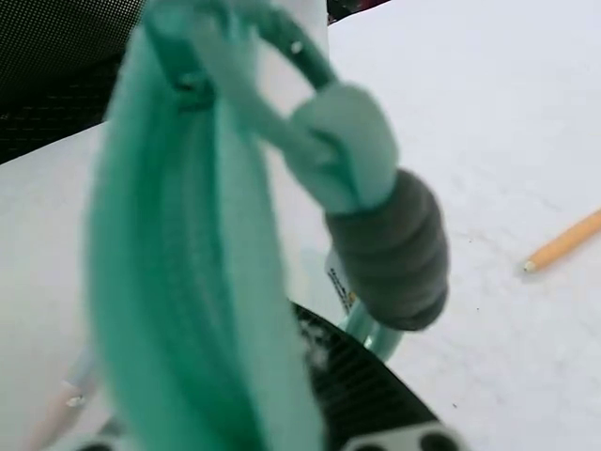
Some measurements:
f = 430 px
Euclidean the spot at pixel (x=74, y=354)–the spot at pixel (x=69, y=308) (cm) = 2.8
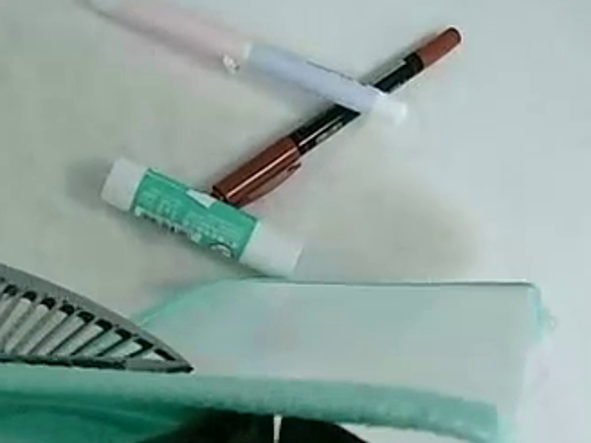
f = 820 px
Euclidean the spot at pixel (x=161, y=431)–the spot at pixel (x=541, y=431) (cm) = 24.1
